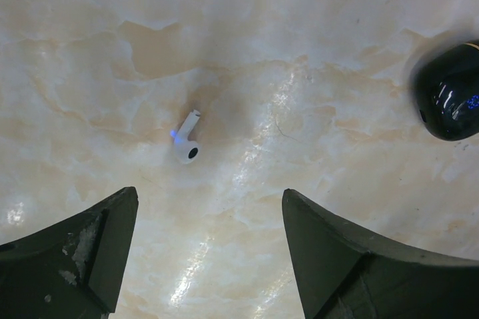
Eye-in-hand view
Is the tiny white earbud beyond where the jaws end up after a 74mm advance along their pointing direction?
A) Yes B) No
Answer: B) No
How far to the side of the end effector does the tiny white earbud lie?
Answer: 14mm left
